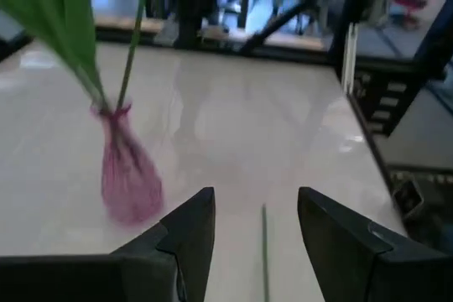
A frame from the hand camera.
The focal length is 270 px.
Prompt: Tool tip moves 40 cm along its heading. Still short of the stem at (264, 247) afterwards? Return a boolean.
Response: false

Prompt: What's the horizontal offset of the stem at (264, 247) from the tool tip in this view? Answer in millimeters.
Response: 27 mm right

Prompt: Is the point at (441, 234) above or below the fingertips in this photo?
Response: below

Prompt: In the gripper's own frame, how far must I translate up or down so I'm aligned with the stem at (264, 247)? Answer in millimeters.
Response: 154 mm down

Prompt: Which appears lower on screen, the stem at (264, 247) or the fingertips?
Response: the stem at (264, 247)

